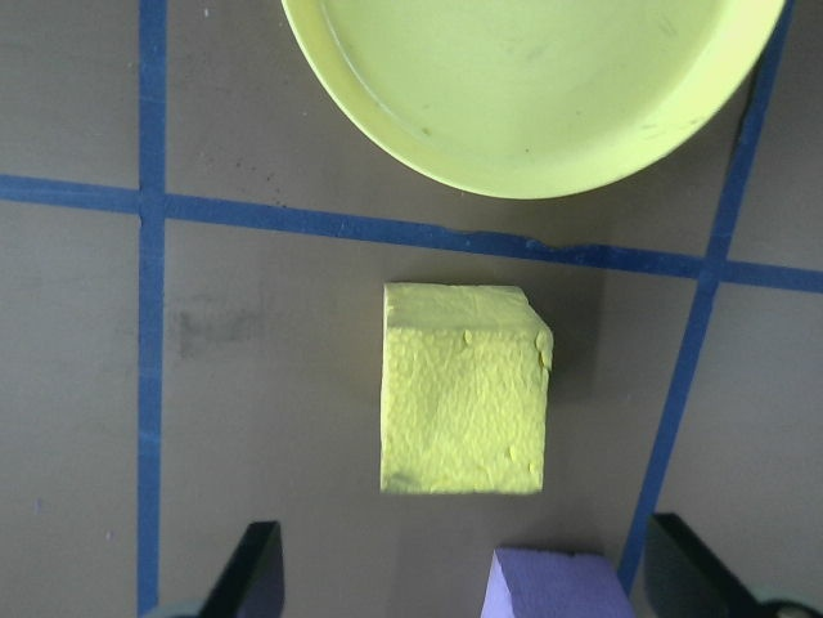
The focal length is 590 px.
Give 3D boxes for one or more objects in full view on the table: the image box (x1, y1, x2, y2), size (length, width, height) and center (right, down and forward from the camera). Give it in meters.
1. yellow foam block: [381, 283, 553, 493]; [0.061, 0.056, 0.065]; [0.016, 0.025, 0.231] m

